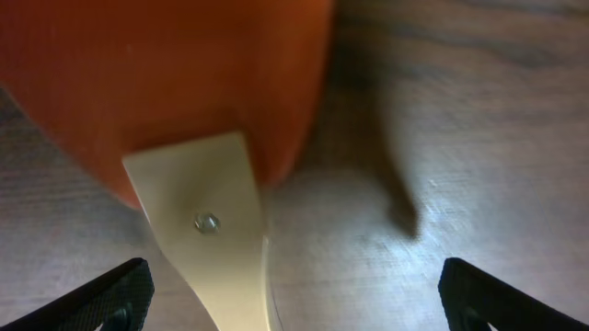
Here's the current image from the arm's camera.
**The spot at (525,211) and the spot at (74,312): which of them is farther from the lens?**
When the spot at (525,211) and the spot at (74,312) are compared by camera distance, the farther is the spot at (525,211).

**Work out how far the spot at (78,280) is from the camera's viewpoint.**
The distance from the camera to the spot at (78,280) comes out to 11.4 centimetres.

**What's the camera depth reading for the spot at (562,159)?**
The spot at (562,159) lies at roughly 10.0 centimetres from the camera.

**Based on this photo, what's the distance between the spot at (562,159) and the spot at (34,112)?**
As the crow flies, the spot at (562,159) to the spot at (34,112) is 16.4 centimetres.

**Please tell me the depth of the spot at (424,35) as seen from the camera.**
The spot at (424,35) has a depth from the camera of 8.7 centimetres.

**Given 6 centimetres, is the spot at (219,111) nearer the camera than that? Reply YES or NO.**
NO

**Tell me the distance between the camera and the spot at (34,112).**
Along the camera's viewing axis, the spot at (34,112) is 8.2 centimetres out.

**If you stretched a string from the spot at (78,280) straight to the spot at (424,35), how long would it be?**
The Euclidean distance from the spot at (78,280) to the spot at (424,35) measures 14.9 centimetres.

